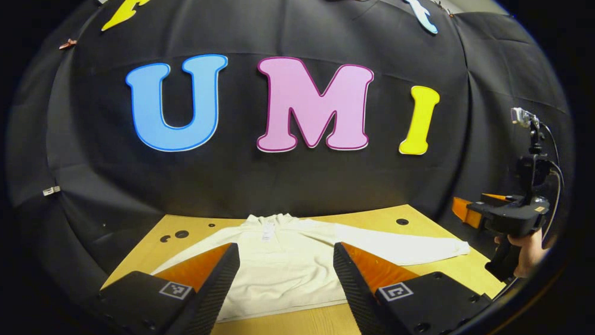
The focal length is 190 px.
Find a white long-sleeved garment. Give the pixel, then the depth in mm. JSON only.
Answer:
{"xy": [280, 267], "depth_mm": 451}

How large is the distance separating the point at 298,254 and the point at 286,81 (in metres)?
0.556

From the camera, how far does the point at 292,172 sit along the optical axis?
0.610 m

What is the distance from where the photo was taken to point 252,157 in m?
0.567

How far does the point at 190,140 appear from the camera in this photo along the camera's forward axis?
1.621 feet

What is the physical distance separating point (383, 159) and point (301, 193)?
1.046 ft

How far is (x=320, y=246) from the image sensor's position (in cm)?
54.4

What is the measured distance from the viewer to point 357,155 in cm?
60.4

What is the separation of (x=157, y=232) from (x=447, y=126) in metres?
1.228

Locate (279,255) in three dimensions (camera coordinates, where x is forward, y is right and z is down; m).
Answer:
(0.503, -0.049, 0.294)

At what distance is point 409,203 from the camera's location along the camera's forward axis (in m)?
0.762

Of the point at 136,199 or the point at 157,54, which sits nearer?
the point at 157,54

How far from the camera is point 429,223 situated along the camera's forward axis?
23.65 inches

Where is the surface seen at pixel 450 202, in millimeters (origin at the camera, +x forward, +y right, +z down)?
(731, 783, 206)

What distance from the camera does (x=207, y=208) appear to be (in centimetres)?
64.6

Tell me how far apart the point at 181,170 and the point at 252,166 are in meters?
0.244

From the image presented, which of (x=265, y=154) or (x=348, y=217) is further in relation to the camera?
(x=348, y=217)
